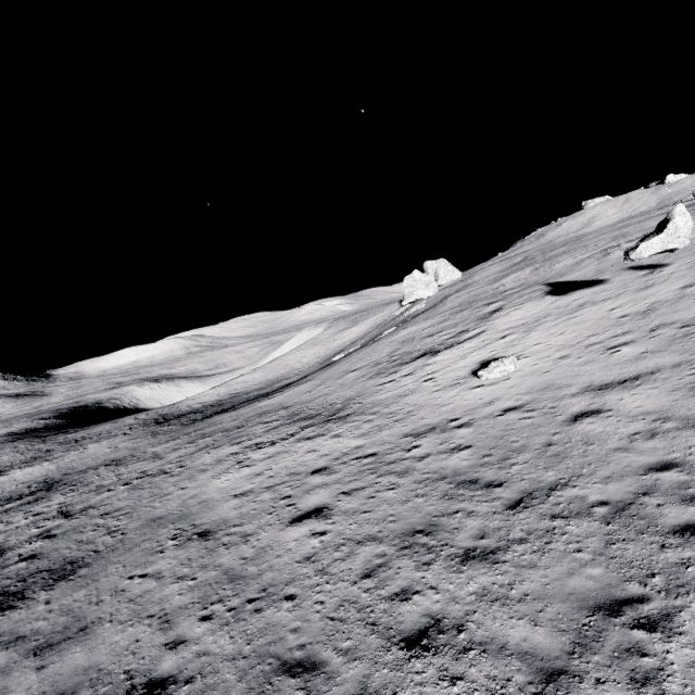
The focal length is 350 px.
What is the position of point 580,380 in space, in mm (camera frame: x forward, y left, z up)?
(13539, -9075, -1290)

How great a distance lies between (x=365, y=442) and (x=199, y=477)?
1049 cm

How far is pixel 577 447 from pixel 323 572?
7979 millimetres

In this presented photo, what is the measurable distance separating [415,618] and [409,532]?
2.45 metres

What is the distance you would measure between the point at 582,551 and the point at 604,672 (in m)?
2.29

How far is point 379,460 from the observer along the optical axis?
547 inches

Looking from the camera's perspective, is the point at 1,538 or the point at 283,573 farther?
the point at 1,538

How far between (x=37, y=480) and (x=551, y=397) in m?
47.5

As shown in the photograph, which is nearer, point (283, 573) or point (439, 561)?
point (439, 561)

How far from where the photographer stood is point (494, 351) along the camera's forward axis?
20344mm

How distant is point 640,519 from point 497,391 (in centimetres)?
845

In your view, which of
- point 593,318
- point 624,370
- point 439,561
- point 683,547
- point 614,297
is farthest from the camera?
point 614,297

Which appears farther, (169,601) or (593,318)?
(593,318)

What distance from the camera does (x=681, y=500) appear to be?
24.1ft

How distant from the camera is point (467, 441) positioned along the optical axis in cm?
1274

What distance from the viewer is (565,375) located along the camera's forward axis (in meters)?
14.4

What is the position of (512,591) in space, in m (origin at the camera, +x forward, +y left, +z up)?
(6.82, -3.23, -4.78)

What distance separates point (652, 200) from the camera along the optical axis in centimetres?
7794

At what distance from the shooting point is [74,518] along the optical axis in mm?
19844

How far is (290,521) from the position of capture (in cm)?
1202

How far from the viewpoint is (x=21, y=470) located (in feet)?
141

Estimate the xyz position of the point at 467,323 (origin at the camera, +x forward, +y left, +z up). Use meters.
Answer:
(28.50, -9.84, 2.00)

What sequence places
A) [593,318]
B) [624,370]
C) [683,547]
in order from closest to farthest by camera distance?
[683,547], [624,370], [593,318]
